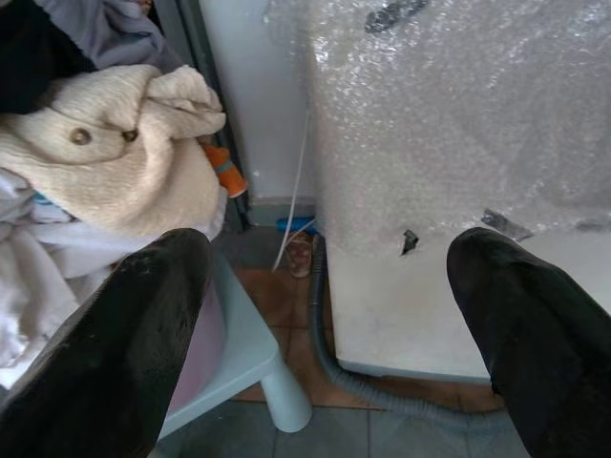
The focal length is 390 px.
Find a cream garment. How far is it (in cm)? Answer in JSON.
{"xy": [111, 150], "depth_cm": 29.5}
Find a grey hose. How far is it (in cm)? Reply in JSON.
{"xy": [418, 409], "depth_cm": 77.7}
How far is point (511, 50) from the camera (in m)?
0.300
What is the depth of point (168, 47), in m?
0.350
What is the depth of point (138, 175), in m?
0.306
